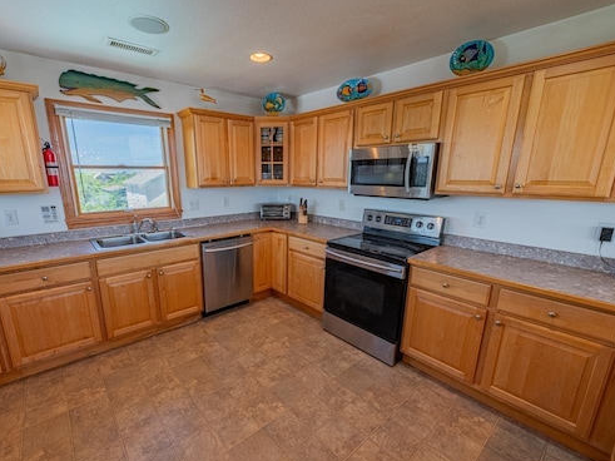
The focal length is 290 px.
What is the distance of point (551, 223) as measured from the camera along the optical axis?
2.20 m

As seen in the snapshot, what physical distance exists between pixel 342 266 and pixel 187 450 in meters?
1.73

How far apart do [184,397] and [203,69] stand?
2755 millimetres

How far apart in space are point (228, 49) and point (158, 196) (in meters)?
1.67

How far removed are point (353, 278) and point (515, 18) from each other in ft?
6.63

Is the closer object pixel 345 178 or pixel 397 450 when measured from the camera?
pixel 397 450

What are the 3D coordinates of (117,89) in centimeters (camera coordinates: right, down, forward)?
(-182, -132, 267)

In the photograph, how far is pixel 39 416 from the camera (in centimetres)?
166

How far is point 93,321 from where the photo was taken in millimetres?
2225

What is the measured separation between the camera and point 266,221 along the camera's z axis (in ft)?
12.3

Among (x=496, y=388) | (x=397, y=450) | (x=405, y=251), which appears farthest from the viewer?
(x=405, y=251)

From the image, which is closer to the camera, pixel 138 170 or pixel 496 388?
pixel 496 388

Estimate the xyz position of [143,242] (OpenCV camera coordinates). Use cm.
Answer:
(-165, 12, 276)

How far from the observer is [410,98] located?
2.47 m

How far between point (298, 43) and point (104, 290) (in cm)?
246

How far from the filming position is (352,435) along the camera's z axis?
68.8 inches

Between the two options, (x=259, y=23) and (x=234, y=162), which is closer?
(x=259, y=23)

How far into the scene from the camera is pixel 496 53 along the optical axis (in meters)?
2.35

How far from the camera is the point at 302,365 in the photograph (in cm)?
236

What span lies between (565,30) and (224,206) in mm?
3220

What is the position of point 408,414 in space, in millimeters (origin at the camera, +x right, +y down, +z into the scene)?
(643, 1202, 1939)

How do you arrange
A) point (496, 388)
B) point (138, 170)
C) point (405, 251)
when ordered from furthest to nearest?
point (138, 170)
point (405, 251)
point (496, 388)

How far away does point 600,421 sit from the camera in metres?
1.66
